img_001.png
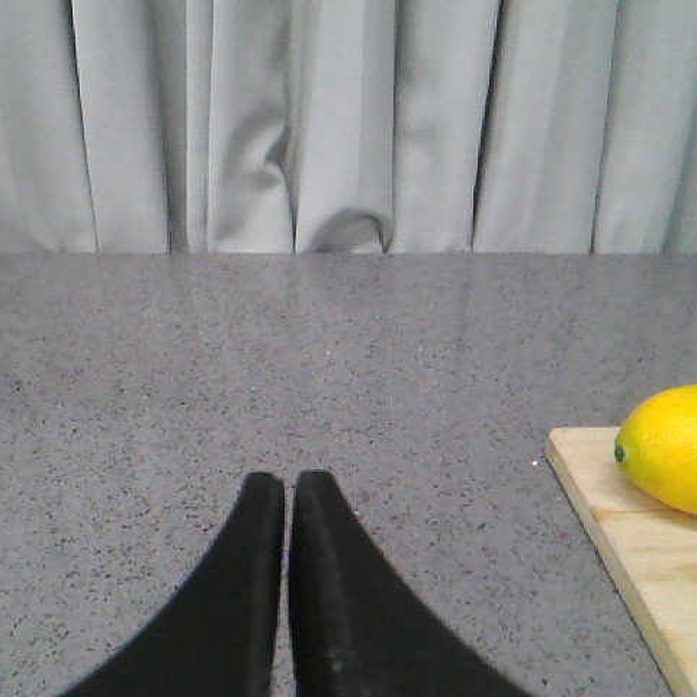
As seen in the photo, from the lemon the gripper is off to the left.
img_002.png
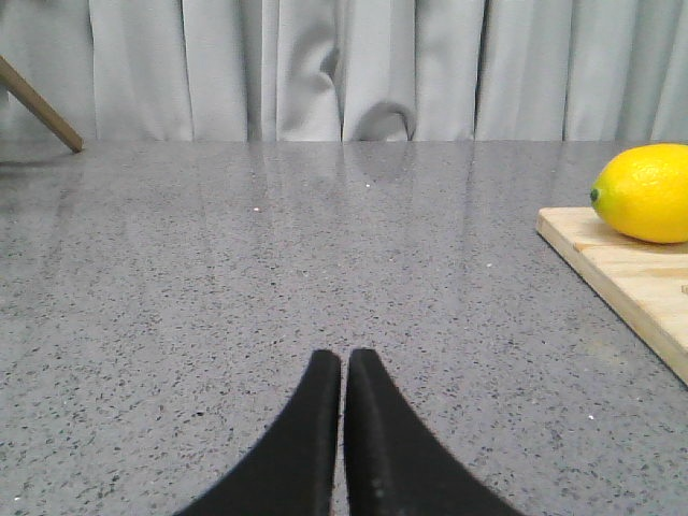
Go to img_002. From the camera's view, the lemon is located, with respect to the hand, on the right.
